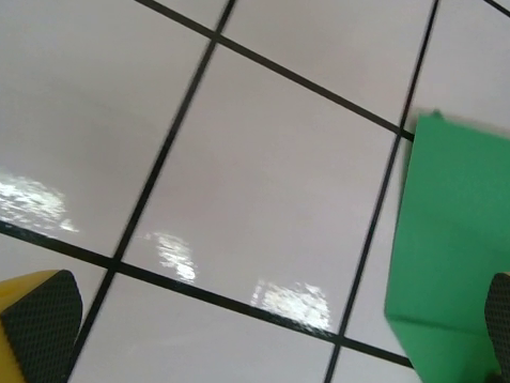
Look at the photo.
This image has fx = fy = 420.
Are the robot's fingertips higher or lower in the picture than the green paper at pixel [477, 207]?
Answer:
Lower.
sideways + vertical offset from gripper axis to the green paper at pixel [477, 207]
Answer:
10.2 cm to the right, 5.7 cm down.
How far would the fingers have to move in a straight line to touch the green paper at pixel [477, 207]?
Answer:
16.1 cm.
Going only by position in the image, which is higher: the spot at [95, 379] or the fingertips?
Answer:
The fingertips.
